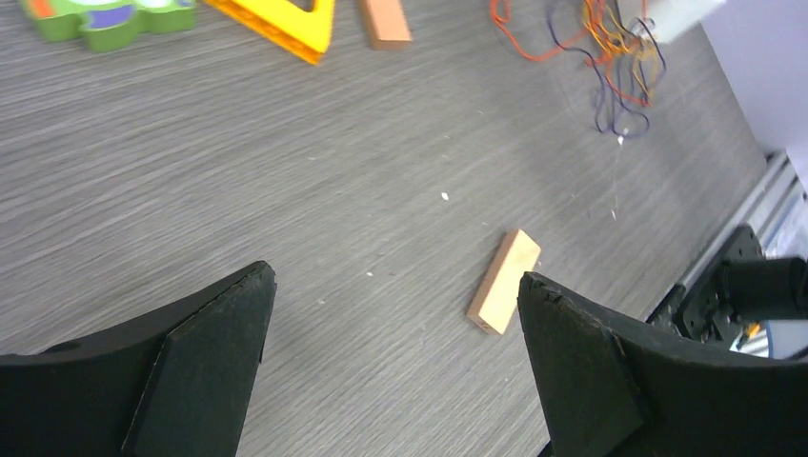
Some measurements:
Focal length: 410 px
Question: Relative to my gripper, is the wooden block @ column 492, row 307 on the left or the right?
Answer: right

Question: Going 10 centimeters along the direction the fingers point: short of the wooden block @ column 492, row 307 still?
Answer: no

